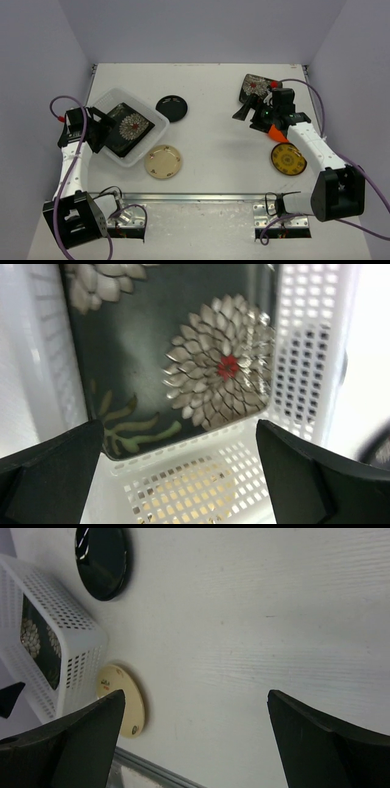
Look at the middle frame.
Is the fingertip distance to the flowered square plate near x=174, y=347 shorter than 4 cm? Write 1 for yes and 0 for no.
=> 0
